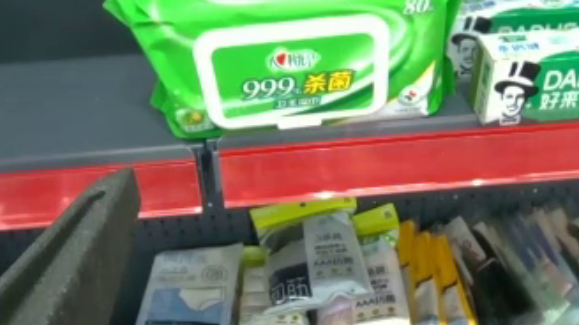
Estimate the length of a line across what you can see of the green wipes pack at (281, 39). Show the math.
Real size ~ 18.0 cm
Edges: (145, 51), (450, 26)
Apparent size = sqrt((450 - 145)**2 + (51 - 26)**2) = 306 px
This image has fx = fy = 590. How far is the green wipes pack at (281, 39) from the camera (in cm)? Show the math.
Depth = focal length * real size / apparent size = 590 * 18.0 / 306 = 34.7 cm
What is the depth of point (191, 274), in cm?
78.2
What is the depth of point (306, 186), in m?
0.40
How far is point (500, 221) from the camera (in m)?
0.85
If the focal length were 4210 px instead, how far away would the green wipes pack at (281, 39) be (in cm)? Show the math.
Depth = focal length * real size / apparent size = 4210 * 18.0 / 306 = 247.6 cm
